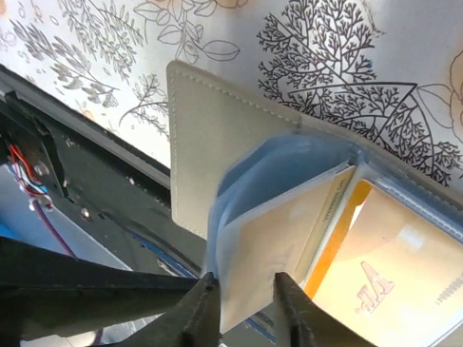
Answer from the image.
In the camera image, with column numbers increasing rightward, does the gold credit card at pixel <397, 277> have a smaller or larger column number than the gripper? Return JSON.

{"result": "larger"}

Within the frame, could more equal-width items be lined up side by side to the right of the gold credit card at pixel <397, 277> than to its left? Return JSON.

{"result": "no"}

